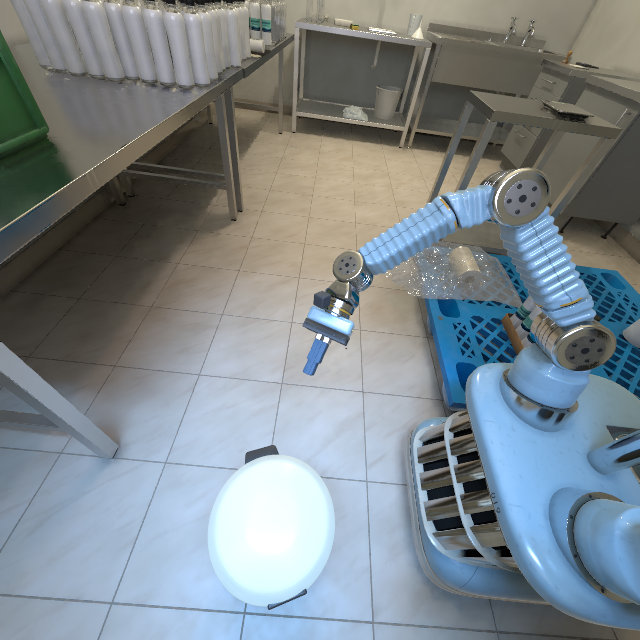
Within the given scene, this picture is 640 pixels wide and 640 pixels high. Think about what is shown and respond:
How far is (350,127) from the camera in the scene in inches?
140.89

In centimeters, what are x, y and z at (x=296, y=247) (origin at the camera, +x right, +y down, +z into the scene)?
(-14.4, -44.5, 182.8)

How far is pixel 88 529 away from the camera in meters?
0.832

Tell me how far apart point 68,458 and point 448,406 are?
4.365ft

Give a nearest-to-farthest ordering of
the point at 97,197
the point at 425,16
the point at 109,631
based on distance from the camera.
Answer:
the point at 109,631, the point at 97,197, the point at 425,16

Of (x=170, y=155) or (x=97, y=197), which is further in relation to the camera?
(x=170, y=155)

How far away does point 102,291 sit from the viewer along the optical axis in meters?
1.425

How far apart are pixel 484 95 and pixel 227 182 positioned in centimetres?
143.7

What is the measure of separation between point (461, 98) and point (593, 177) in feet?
6.994

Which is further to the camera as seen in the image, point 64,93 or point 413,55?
point 413,55

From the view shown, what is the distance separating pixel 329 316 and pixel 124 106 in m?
0.908

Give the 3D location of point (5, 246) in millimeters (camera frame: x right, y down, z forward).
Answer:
(-485, -113, 459)

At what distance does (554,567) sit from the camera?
51.6cm

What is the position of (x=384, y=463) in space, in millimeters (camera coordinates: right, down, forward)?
(224, 498, 1032)

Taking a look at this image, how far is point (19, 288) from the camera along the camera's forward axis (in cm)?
138.4

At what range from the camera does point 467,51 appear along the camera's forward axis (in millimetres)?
2653

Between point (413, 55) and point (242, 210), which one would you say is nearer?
point (242, 210)

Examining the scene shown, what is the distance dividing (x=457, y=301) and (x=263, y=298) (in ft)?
3.082

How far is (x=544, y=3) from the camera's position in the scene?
2825 mm

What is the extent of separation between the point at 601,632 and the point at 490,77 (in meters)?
3.765

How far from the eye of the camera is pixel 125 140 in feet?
2.351

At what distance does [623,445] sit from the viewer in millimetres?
581

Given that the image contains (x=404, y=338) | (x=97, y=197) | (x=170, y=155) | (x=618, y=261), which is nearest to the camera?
(x=404, y=338)
